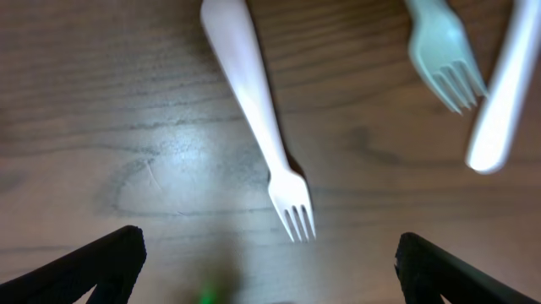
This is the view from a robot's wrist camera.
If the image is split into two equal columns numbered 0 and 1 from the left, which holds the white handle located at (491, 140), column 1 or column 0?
Column 1
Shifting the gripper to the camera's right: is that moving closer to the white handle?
Yes
